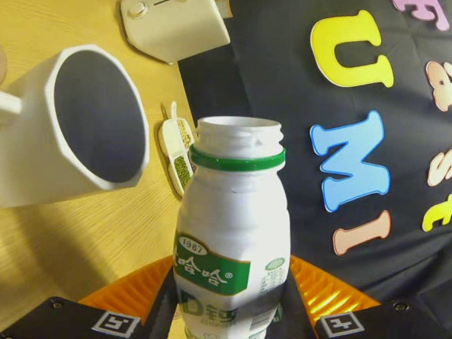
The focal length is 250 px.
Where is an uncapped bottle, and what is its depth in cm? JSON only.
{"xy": [232, 234], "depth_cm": 9.2}
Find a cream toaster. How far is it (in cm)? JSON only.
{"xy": [174, 17], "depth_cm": 36.4}
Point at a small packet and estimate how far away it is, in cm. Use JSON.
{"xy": [177, 151], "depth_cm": 50.2}
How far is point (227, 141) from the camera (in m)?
0.091
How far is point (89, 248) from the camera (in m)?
0.200
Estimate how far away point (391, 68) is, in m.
0.744
